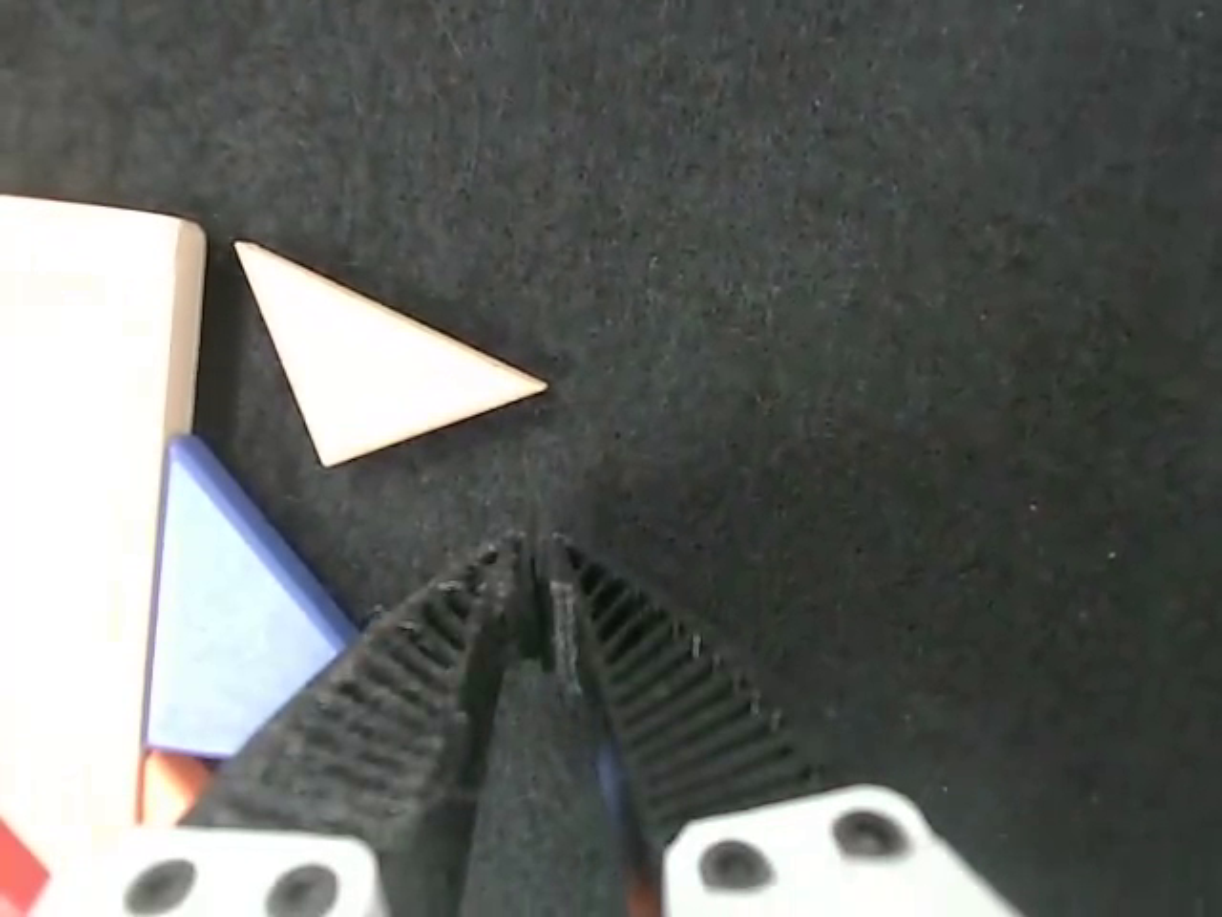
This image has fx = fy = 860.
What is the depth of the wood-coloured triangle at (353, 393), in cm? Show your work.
Physical size ≈ 2.6 cm
Opposite edges: (320, 463), (393, 310)
Size in pixels = √((393 − 320)² + (463 − 310)²) = 170 px
Distance = focal length × physical size ÷ size in pixels = 860 × 2.6 ÷ 170 = 13.2 cm
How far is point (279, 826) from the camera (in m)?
0.080
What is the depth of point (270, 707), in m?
0.132
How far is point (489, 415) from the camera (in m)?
0.136
